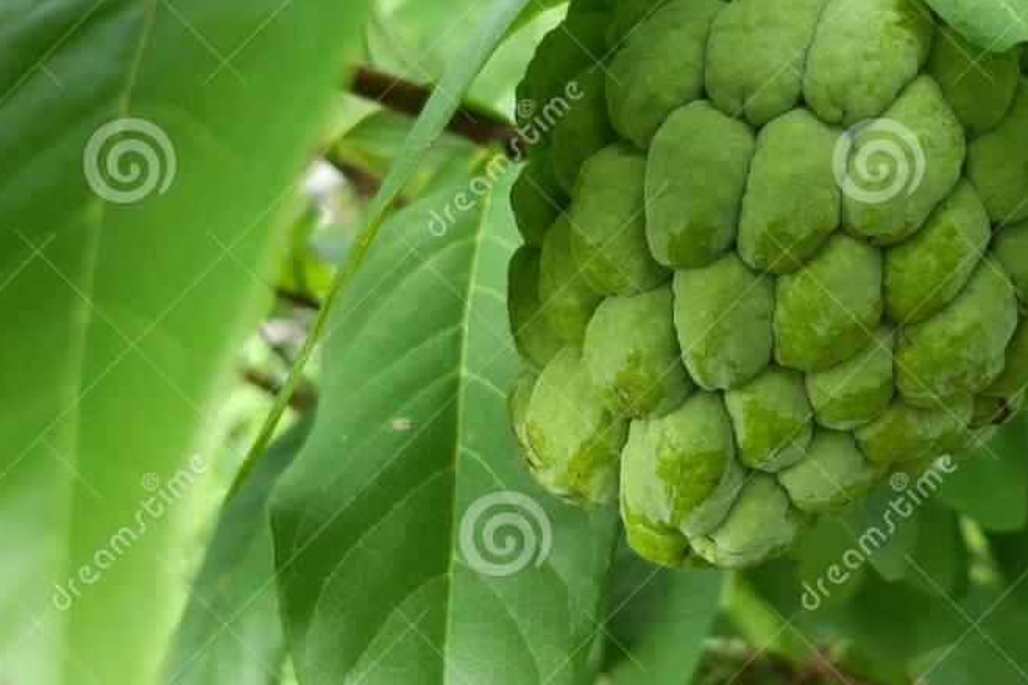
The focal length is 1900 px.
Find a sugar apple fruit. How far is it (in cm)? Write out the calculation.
Location: (785, 237)
Endpoints: (570, 495), (953, 33)
Span in pixels = √((953 - 570)² + (495 - 33)²) = 600 px
Real span ≈ 7.7 cm
Distance = focal length · real span / span in pixels = 1900 · 7.7 / 600 = 24.4 cm
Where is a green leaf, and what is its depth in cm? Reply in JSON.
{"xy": [108, 244], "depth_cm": 14.9}
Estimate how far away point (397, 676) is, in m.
0.280
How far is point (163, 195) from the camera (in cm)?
14.8
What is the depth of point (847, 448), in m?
0.254
